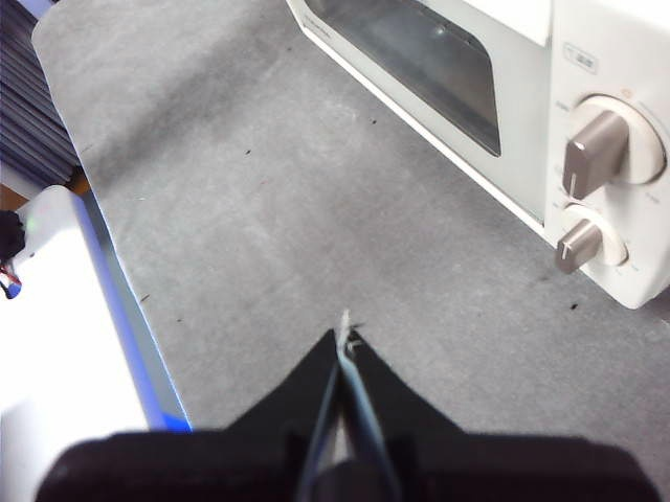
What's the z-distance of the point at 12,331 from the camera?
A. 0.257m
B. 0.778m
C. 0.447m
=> C
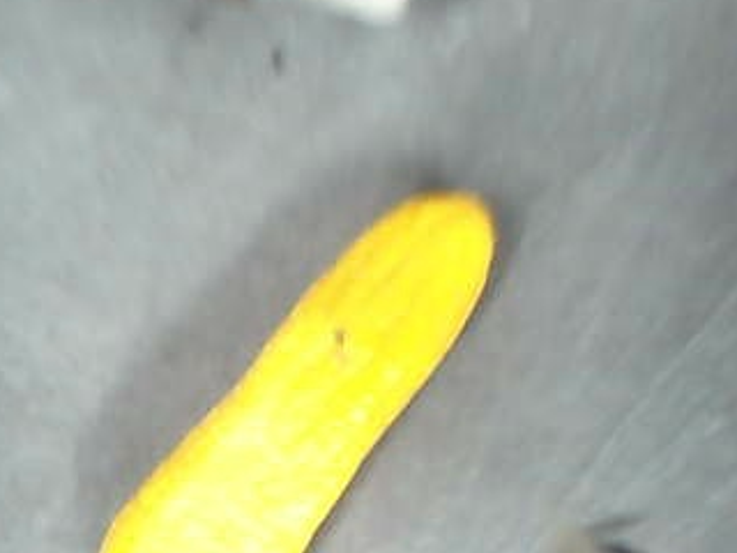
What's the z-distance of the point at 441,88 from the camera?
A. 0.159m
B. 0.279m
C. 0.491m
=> B
